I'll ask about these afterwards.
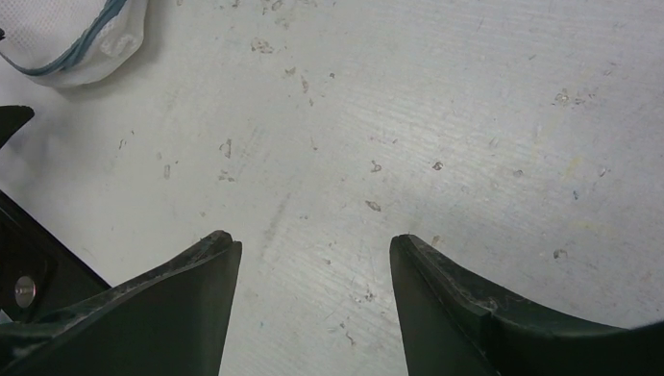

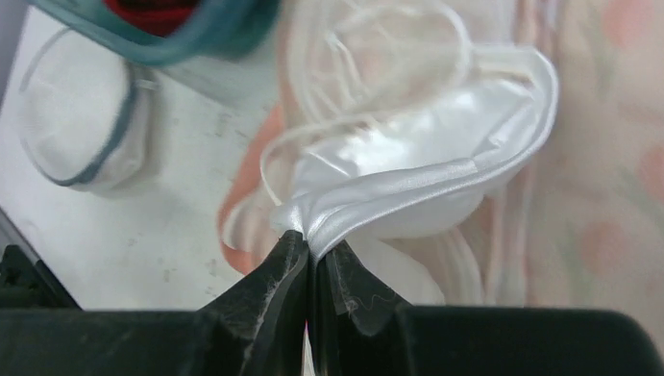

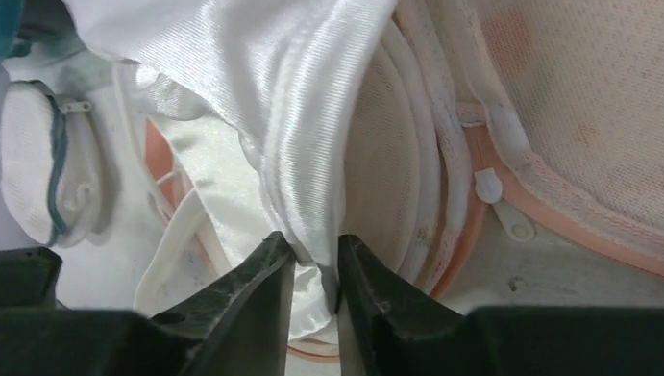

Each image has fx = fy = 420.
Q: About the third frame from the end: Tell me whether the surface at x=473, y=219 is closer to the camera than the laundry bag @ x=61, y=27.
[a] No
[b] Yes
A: [b]
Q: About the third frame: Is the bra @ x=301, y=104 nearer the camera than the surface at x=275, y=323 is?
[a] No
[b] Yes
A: [a]
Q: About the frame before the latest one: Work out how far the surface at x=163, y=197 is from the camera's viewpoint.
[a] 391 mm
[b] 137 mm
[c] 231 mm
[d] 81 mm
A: [a]
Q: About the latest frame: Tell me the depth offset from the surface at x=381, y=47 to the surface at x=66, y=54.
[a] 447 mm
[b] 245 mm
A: [b]
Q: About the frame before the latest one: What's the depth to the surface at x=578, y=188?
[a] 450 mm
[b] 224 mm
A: [b]
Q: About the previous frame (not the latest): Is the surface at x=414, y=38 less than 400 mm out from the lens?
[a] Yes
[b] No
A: [a]
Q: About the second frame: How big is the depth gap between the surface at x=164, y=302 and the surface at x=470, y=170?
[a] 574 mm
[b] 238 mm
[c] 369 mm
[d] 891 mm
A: [b]
